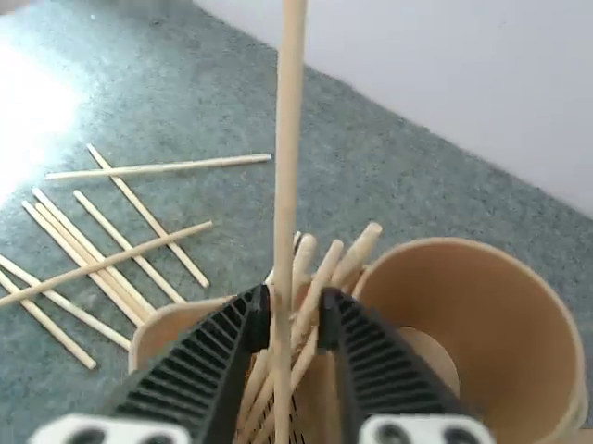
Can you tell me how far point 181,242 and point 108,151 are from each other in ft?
0.405

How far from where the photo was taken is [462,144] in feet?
1.421

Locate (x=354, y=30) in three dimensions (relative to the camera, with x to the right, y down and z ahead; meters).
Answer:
(0.051, -0.200, 0.437)

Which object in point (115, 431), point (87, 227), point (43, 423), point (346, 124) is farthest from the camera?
point (346, 124)

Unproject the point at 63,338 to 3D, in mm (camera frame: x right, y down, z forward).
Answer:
(-167, 80, 289)

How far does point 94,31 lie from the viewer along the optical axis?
481 millimetres

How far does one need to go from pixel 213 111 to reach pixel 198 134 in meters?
0.035

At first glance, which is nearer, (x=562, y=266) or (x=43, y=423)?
(x=43, y=423)

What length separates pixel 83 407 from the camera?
268mm

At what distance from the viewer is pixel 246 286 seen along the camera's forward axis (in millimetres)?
323

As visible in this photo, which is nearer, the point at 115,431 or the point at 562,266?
the point at 115,431

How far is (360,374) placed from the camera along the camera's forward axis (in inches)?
3.53

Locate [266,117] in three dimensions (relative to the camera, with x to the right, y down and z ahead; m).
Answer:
(-0.040, -0.107, 0.427)

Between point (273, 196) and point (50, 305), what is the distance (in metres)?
0.189

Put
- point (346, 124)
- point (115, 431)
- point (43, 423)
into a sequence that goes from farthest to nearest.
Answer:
point (346, 124) → point (43, 423) → point (115, 431)

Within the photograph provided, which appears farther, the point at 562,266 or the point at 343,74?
the point at 343,74

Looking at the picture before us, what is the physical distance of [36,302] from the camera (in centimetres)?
30.1

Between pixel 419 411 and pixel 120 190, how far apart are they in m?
0.341

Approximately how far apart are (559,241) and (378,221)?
16.3 cm

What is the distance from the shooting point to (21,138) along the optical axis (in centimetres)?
38.5

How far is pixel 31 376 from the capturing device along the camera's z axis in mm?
274

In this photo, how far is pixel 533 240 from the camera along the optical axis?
1.222 feet

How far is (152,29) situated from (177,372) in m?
0.504
